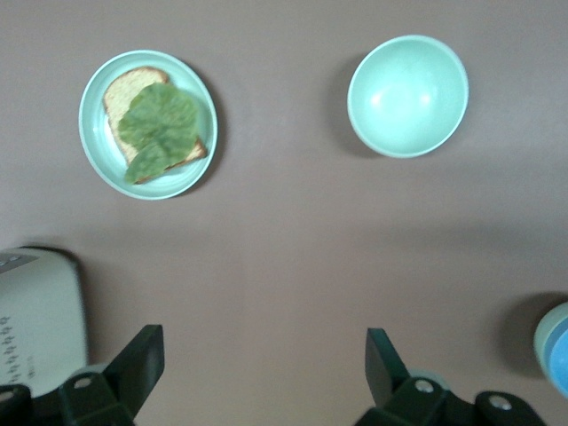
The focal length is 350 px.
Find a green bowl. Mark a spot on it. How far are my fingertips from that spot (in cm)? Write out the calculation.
Where the fingertips would meet: pixel (265, 346), depth ≈ 16.4 cm
Green bowl: pixel (407, 95), depth ≈ 44.1 cm
Forward = object depth - fingertip depth = 44.1 - 16.4 = 27.7 cm
Right of the fingertips ≈ 16.6 cm
Down from the fingertips ≈ -21.9 cm
Straight-line distance = √(forward² + right² + down²) = √(27.7² + 16.6² + (-21.9)²) = 39.0 cm
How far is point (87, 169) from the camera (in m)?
0.517
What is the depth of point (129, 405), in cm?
12.0
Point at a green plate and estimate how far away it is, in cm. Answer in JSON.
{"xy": [96, 84], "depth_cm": 47.0}
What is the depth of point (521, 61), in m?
0.424
